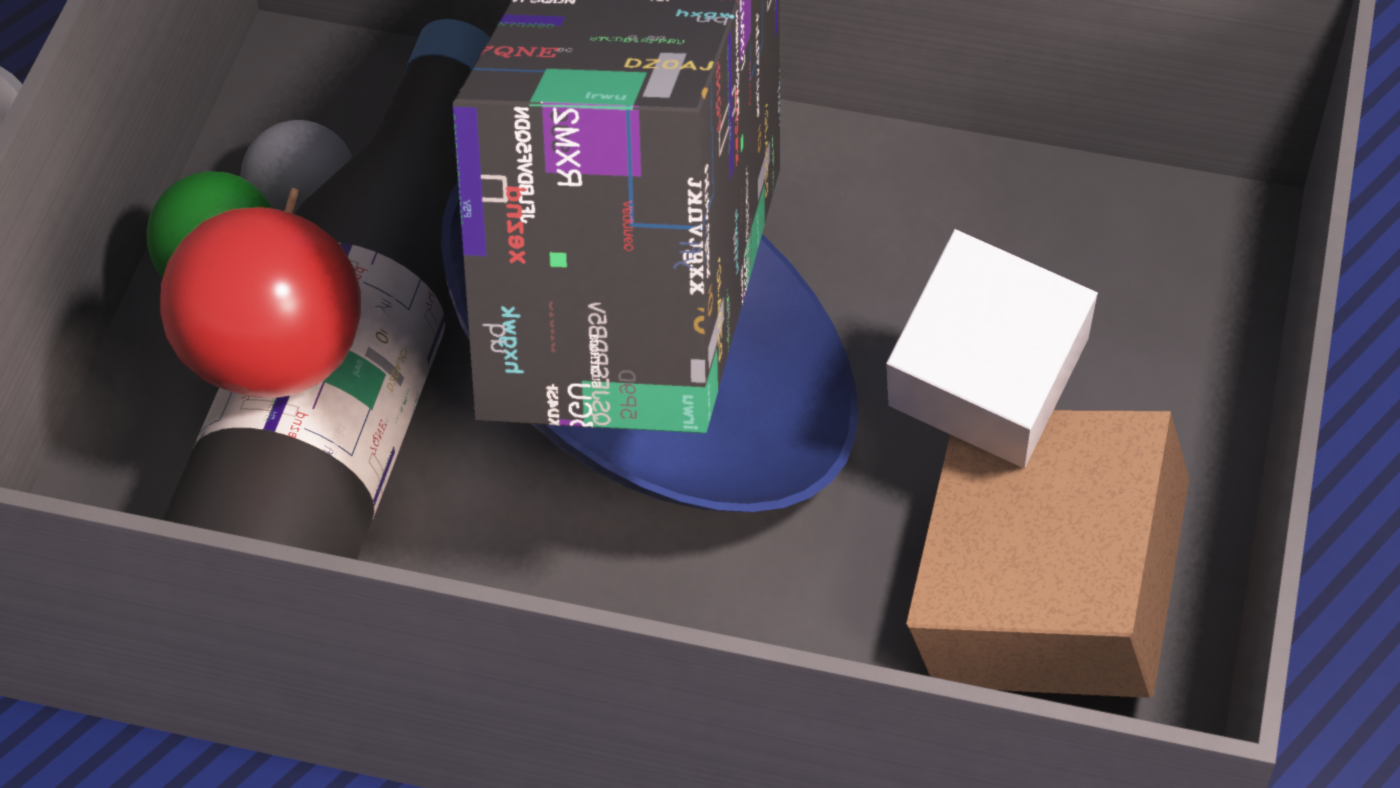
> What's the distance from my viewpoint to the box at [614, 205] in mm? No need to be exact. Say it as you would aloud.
Six hundred eighty-four millimetres
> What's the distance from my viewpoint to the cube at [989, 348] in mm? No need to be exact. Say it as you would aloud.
Seven hundred sixty-six millimetres
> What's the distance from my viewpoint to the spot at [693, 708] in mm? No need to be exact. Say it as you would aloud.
Seven hundred nine millimetres
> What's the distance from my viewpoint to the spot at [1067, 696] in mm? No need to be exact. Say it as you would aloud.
Eight hundred three millimetres
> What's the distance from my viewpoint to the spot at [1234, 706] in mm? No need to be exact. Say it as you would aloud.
Seven hundred seventy-five millimetres
